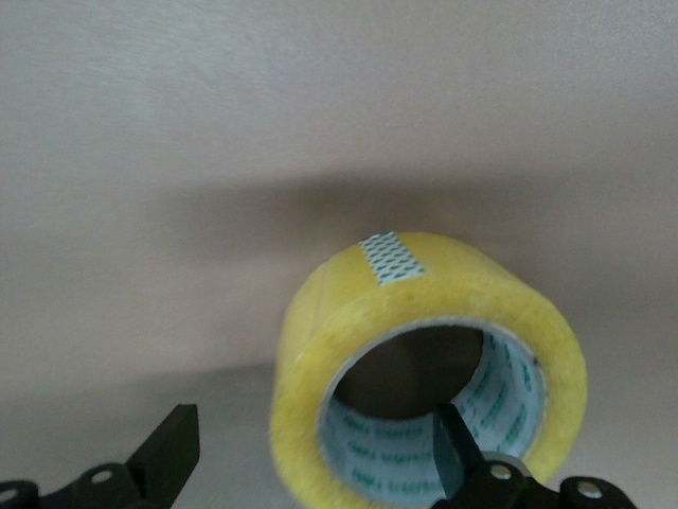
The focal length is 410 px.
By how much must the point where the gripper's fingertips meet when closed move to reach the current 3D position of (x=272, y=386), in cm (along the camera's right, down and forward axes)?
(-2.0, -0.6, 1.7)

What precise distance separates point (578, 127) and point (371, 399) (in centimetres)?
14.5

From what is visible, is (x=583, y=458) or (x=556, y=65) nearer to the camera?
(x=556, y=65)

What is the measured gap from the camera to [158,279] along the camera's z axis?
0.161 meters

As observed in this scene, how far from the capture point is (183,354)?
0.172 m

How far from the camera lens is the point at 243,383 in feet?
0.588

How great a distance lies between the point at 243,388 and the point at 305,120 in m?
0.116

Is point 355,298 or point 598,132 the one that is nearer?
point 355,298

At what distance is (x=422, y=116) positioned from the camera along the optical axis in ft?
0.504

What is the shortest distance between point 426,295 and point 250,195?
0.252ft

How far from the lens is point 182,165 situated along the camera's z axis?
5.88 inches

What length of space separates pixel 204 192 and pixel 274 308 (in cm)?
5.4

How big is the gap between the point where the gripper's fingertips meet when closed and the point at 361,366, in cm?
3.1

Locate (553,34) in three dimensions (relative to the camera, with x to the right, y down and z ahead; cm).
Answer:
(7.8, -8.3, 15.0)

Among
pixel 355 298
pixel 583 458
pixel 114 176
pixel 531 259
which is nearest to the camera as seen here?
pixel 355 298

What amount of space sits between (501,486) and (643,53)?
0.539ft

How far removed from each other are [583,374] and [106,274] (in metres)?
0.178

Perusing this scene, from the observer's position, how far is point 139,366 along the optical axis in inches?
6.74

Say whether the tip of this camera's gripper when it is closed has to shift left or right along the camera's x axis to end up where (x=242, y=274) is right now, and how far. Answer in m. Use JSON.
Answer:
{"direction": "left", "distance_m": 0.030}

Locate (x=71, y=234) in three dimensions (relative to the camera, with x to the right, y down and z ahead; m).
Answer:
(-0.101, -0.009, 0.152)

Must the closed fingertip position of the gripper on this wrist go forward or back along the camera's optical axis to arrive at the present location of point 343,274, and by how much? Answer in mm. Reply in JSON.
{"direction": "back", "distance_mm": 21}

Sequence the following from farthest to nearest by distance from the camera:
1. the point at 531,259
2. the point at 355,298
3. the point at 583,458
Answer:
the point at 583,458 → the point at 531,259 → the point at 355,298

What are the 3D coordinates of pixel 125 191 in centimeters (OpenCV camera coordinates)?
(-7.9, -2.5, 15.0)

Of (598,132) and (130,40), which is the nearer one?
(130,40)

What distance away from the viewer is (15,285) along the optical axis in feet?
0.510

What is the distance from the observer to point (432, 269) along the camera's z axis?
0.414ft

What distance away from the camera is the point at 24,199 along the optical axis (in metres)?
0.147
